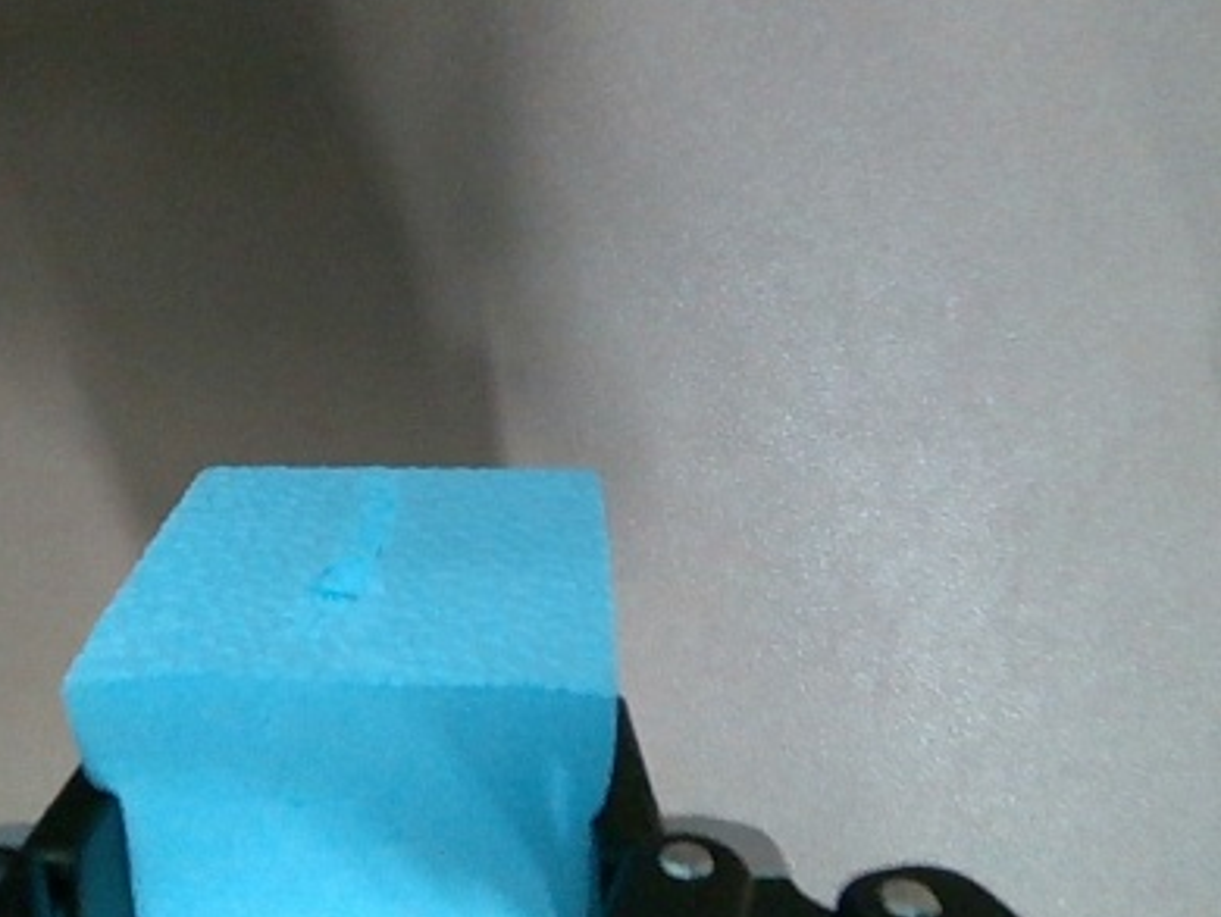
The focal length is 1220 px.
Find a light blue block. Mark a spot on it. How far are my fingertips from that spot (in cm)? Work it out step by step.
Where the fingertips would meet: pixel (371, 752), depth ≈ 16.4 cm
Light blue block: pixel (342, 696), depth ≈ 12.2 cm
Ahead = object depth - fingertip depth = 12.2 - 16.4 = -4.2 cm
Right of the fingertips ≈ 0.0 cm
Down from the fingertips ≈ -2.1 cm
Distance = √(ahead² + right² + down²) = √((-4.2)² + 0.0² + (-2.1)²) = 4.7 cm
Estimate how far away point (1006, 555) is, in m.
0.22
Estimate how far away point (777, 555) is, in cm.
22.6
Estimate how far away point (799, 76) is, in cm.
21.5
